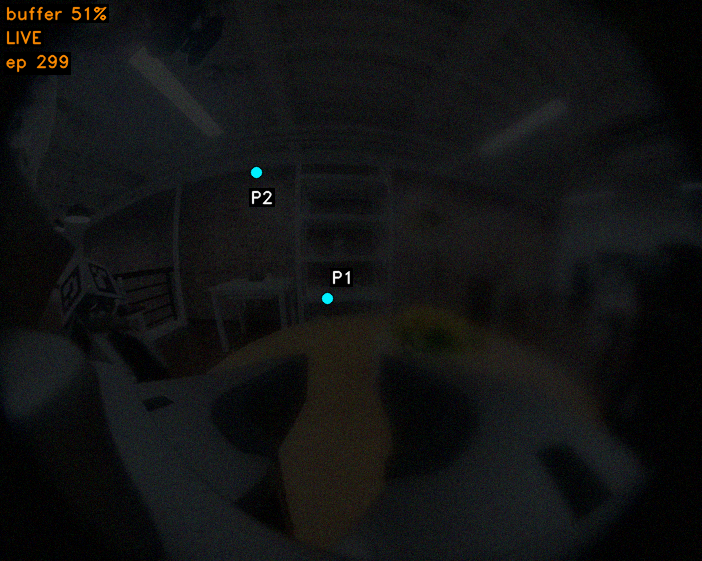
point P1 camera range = 1.7 meters
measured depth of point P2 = 2.1 meters
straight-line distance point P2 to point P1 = 2.2 meters
